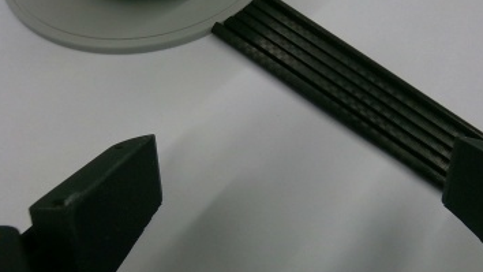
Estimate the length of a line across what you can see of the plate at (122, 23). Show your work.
Actual size ≈ 12.2 cm
Edges: (10, 7), (243, 7)
Size in pixels = 243 − 10 = 233 px
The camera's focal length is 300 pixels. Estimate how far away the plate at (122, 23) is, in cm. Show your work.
Distance from the camera = focal length × actual size ÷ size in pixels = 300 × 12.2 ÷ 233 = 15.7 cm
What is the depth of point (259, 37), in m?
0.148
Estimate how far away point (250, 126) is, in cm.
12.9
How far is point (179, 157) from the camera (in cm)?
12.2
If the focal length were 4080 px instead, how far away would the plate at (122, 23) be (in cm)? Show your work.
Distance from the camera = focal length × actual size ÷ size in pixels = 4080 × 12.2 ÷ 233 = 213.6 cm
